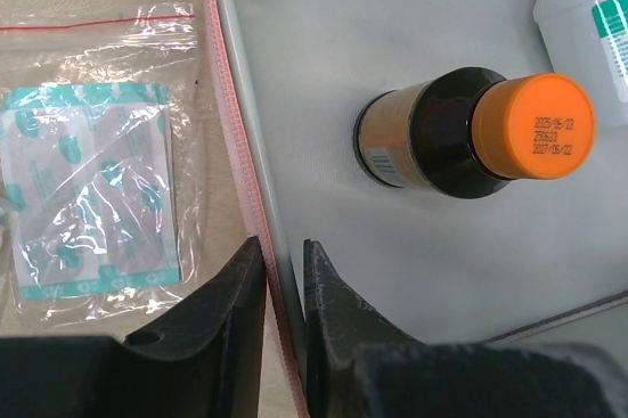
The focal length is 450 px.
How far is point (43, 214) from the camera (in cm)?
18.1
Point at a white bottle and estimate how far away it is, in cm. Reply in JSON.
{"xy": [596, 11], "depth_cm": 18.5}
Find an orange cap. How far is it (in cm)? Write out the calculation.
Position in the image: (533, 123)
Opposite edges: (472, 125), (595, 125)
Span in the image = 595 - 472 = 123 px
True span ~ 3.2 cm
Distance = focal length * true span / span in the image = 450 * 3.2 / 123 = 11.7 cm
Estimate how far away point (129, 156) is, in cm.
18.7
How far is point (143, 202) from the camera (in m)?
0.190
